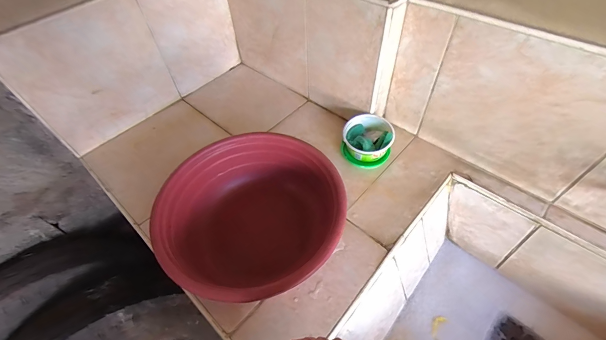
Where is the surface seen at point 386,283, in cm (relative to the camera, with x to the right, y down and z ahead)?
(16.0, 21.8, 56.6)

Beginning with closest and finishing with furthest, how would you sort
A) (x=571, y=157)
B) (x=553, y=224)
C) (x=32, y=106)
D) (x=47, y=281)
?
(x=571, y=157), (x=553, y=224), (x=32, y=106), (x=47, y=281)

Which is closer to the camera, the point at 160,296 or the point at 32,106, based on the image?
the point at 32,106

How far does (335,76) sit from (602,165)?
53.4cm

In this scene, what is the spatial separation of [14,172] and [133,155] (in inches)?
10.02

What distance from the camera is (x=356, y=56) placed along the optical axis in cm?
64.2

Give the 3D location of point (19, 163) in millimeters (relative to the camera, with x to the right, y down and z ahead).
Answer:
(-674, -15, 705)

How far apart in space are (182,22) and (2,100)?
424mm

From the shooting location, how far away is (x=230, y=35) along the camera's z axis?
0.923 m

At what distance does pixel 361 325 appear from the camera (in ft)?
1.756

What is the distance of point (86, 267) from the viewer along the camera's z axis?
806mm

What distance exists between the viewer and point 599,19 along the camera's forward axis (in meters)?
0.404

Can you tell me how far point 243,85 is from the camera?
3.040 feet

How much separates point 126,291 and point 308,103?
2.251ft

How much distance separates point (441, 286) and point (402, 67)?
50.6 cm

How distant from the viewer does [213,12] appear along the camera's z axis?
84.0 cm

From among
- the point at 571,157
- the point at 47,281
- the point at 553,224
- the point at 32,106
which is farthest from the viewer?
the point at 47,281

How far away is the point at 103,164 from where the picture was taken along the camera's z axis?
759 millimetres

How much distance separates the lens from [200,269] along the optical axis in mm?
537

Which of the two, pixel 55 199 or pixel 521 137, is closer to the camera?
pixel 521 137

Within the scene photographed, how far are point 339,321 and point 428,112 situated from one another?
0.484 metres

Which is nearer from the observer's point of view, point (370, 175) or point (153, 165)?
point (370, 175)

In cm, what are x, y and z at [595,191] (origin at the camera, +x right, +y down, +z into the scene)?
(53.0, 3.9, 53.8)
